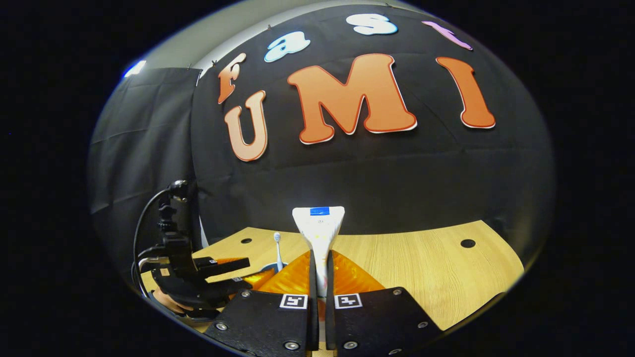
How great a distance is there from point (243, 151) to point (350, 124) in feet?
1.552

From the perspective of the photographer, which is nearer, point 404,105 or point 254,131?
point 404,105

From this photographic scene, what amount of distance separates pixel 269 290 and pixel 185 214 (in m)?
0.869

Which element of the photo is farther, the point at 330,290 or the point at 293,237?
the point at 293,237

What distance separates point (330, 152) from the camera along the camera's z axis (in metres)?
0.474

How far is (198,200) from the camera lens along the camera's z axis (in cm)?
70.1

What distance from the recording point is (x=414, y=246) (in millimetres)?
377

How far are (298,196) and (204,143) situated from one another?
0.639m

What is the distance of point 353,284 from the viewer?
81 mm

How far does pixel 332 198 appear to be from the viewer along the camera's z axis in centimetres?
52.3

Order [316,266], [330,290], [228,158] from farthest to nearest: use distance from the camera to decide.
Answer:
[228,158] > [316,266] > [330,290]

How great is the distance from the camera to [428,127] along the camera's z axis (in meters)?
0.336

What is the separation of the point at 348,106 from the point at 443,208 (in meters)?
0.463

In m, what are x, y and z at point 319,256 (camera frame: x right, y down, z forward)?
(-0.001, 0.070, 0.121)

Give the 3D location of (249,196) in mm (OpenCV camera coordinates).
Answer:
(-326, 71, 678)

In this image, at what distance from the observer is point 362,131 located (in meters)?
0.413

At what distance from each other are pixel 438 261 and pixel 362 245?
255 millimetres

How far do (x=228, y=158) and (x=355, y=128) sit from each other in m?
0.605

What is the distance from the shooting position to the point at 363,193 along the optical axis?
1.567ft

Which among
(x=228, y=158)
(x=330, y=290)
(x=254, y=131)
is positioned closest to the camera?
(x=330, y=290)

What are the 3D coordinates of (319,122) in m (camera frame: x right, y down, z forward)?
(-0.002, -0.209, 0.451)

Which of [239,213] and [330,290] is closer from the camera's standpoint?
[330,290]

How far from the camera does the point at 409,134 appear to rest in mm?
365
